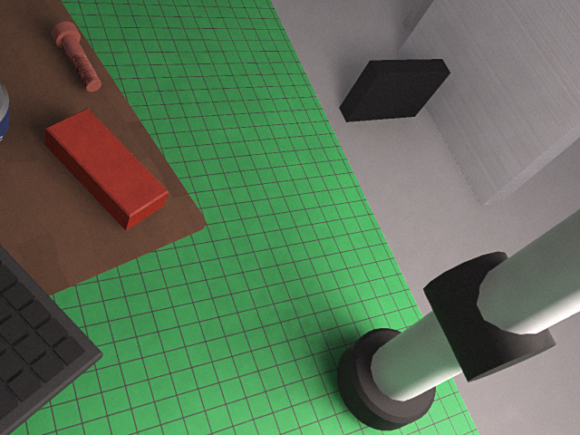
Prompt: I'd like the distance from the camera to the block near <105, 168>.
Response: 20.7 inches

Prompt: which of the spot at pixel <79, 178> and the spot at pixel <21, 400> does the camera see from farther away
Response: the spot at pixel <79, 178>

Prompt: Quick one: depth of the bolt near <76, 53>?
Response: 23.2 inches

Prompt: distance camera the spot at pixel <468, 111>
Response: 73.4 inches

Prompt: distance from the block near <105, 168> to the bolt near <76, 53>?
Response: 5.5 inches

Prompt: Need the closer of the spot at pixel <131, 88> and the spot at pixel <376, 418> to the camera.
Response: the spot at pixel <376, 418>

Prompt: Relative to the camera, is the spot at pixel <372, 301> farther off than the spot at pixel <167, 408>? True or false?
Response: true

